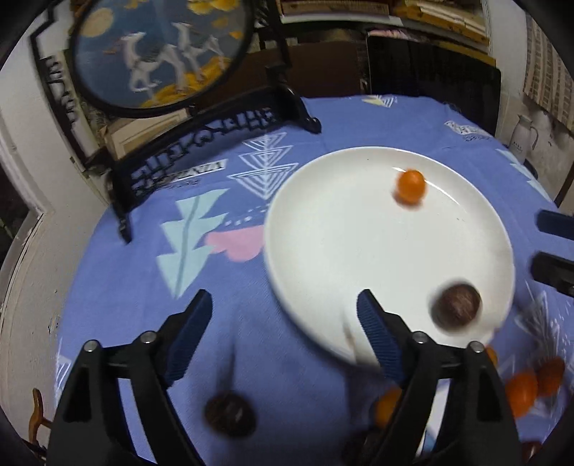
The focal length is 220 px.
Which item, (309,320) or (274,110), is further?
(274,110)

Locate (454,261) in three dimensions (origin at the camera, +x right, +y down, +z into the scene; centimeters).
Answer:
(16.9, 2.6, 16.9)

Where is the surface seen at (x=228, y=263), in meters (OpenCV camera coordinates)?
(-0.057, 0.028, 0.219)

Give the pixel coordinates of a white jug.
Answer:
[524,138]

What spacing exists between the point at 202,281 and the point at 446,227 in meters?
0.27

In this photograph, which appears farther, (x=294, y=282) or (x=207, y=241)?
(x=207, y=241)

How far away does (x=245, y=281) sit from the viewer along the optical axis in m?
0.20

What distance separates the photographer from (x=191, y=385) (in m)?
0.14

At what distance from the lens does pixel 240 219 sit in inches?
10.09

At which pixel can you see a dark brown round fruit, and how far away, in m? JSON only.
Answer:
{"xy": [456, 305], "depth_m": 0.124}

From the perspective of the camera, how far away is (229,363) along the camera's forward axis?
156 mm

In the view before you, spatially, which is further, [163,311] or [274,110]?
[274,110]

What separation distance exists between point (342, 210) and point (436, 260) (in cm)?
11.3

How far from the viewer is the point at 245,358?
0.517 ft

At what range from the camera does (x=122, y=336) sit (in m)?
0.18

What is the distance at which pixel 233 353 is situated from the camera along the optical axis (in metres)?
0.16

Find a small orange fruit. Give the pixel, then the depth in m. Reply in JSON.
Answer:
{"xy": [412, 186], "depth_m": 0.200}

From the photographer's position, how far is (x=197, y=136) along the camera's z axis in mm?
330

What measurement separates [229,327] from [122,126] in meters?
1.31

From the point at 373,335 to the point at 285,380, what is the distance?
0.09 meters

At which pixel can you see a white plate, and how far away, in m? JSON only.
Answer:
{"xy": [341, 251], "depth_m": 0.200}
